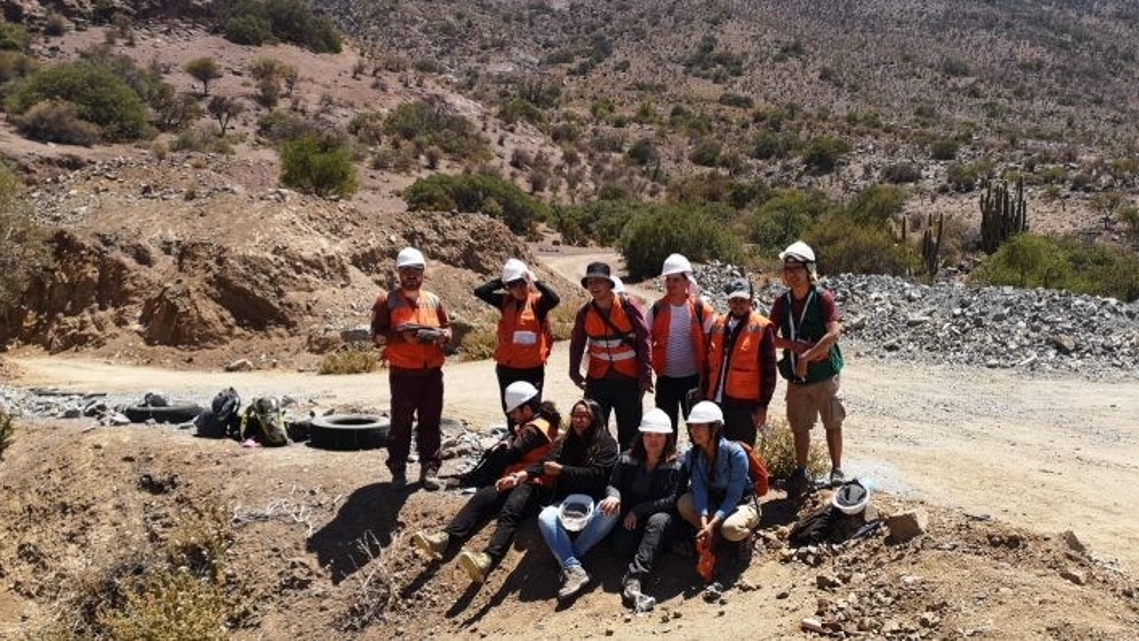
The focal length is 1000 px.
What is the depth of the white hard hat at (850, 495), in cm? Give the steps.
Edge pixels: (831, 497), (870, 497)
Physical size ≈ 26.3 cm
Size in the image = 870 - 831 = 39 px
Distance from the camera = focal length × physical size / size in the image = 1000 × 26.3 / 39 = 674.4 cm
